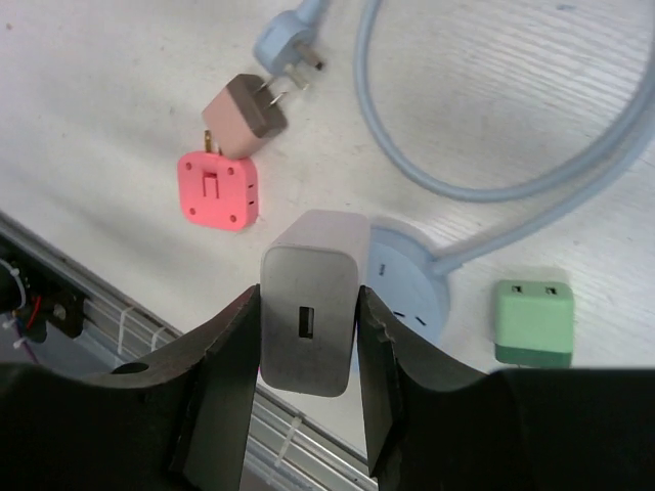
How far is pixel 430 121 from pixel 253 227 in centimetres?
15.7

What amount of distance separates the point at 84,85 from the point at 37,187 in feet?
0.478

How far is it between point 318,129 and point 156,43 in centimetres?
15.1

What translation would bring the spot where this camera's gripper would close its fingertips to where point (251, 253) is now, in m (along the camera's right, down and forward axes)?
(-0.057, -0.015, 0.180)

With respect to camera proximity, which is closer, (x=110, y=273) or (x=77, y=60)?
(x=77, y=60)

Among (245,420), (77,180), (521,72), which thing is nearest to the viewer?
(245,420)

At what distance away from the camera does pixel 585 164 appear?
21.0 centimetres

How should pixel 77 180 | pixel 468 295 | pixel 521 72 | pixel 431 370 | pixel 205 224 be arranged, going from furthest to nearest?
1. pixel 77 180
2. pixel 205 224
3. pixel 468 295
4. pixel 521 72
5. pixel 431 370

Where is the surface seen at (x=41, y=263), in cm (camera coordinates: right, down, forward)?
(-33.7, 1.4, 46.6)

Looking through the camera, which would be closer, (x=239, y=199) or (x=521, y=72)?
(x=521, y=72)

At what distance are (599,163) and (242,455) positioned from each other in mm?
221

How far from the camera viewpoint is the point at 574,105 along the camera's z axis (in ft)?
0.681

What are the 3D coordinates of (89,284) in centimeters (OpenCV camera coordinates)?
(-26.8, 3.8, 44.8)

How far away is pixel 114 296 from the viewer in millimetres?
433

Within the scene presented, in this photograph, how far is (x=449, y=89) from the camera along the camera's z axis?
230mm

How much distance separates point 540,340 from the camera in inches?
8.89

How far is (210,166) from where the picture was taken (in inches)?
11.80

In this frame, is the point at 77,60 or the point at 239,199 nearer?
the point at 239,199

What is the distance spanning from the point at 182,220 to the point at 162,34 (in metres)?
0.146

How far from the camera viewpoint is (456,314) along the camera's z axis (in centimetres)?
27.1

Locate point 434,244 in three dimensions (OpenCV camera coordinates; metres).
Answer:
(0.070, -0.004, 0.263)

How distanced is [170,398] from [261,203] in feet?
0.851

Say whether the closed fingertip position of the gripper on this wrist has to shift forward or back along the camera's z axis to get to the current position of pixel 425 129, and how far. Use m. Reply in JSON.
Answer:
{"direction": "forward", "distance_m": 0.093}

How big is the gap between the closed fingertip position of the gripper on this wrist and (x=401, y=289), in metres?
0.114

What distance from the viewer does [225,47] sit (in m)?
0.281

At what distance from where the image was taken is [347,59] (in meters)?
0.249

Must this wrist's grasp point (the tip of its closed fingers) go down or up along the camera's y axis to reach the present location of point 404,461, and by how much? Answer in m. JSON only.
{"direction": "down", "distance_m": 0.018}
